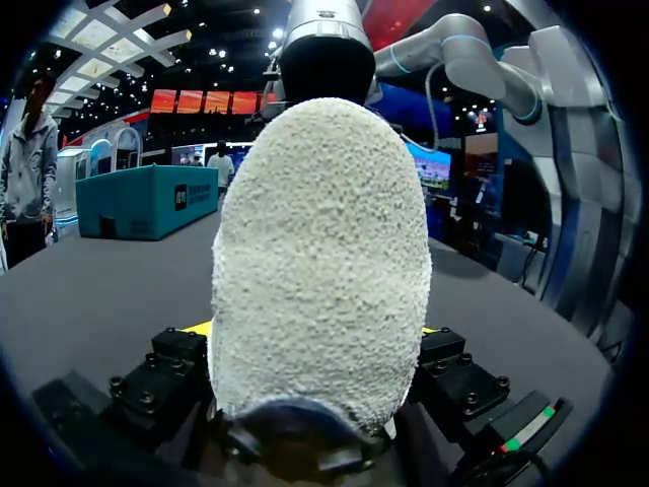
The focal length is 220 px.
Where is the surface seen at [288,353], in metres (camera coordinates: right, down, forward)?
(-0.007, 0.026, 0.046)

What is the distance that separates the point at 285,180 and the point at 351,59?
13.2 centimetres

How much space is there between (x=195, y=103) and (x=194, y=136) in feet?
2.957

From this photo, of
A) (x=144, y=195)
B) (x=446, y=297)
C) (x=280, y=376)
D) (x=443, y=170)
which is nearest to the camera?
(x=280, y=376)

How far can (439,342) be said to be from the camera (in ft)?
0.216

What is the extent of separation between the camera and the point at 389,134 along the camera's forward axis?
5.8 cm

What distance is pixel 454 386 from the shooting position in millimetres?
44

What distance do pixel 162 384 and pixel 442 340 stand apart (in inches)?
3.86

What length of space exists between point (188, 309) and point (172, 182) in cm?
32.1

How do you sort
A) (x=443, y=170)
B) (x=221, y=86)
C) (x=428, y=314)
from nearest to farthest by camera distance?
1. (x=428, y=314)
2. (x=443, y=170)
3. (x=221, y=86)

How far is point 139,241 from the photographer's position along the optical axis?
30.6 cm

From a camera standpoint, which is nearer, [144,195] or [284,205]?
[284,205]

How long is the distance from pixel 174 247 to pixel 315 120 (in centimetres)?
34.8

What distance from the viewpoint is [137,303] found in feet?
0.482

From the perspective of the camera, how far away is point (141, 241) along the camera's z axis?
0.307m

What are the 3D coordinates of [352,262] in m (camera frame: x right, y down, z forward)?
(0.008, 0.005, 0.050)

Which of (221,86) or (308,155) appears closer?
(308,155)

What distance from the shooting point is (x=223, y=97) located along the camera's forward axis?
407.8 cm

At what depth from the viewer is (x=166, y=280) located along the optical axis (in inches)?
7.90

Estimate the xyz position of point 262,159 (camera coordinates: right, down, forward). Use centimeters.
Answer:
(-1.5, -2.2, 5.3)

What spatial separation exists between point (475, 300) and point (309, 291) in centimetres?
25.0

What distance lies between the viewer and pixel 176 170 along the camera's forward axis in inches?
14.26

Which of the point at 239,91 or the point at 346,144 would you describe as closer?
the point at 346,144
